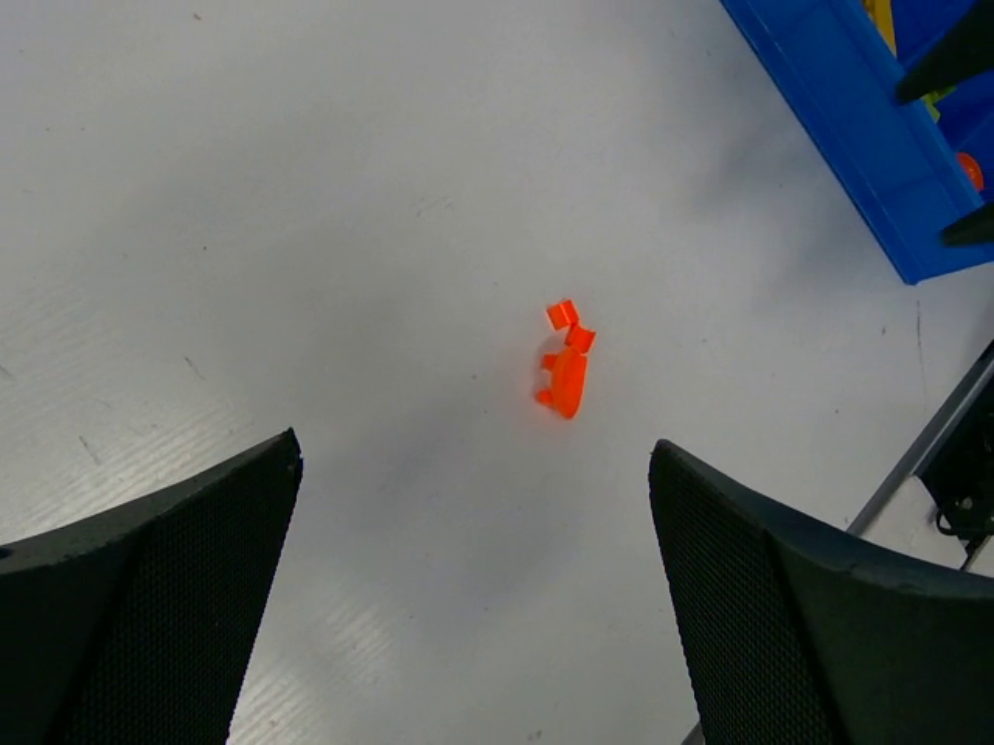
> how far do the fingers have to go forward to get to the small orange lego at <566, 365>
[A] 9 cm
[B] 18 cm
[B]
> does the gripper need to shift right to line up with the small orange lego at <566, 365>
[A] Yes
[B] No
[A]
